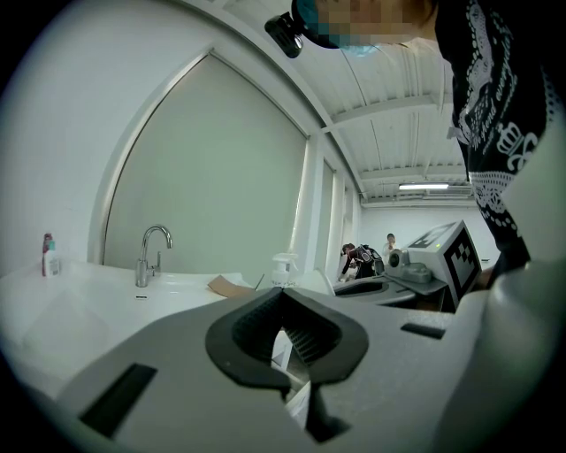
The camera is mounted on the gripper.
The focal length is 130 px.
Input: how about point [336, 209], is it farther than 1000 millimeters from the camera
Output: yep
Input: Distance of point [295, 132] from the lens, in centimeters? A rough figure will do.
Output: ~154 centimeters
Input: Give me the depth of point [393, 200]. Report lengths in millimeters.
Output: ~3096 millimeters
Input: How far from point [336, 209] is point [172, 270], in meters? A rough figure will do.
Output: ~2.48 meters
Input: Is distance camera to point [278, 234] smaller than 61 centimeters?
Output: nope
